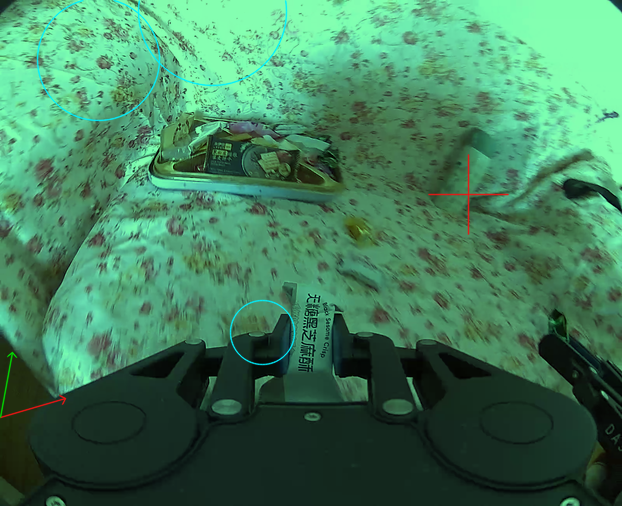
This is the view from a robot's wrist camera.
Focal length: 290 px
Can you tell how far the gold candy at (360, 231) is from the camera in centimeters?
About 40.4 cm.

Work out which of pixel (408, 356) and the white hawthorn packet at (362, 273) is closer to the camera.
Pixel (408, 356).

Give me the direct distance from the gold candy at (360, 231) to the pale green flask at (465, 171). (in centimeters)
About 28.8 cm.

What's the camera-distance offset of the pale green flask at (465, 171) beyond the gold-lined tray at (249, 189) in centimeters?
About 10.3 cm.

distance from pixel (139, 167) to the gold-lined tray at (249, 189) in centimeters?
About 21.2 cm.

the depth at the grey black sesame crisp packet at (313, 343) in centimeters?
About 12.2 cm.

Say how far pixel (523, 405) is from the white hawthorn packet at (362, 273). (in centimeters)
About 30.7 cm.

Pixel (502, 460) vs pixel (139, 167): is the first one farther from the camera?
Nope.

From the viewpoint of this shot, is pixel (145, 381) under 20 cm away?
Yep.

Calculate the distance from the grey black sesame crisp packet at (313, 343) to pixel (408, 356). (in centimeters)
About 4.4 cm.

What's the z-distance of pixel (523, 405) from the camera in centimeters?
About 5.0 cm.

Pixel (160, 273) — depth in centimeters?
About 29.2 cm.

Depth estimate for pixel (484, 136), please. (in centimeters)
About 46.8 cm.

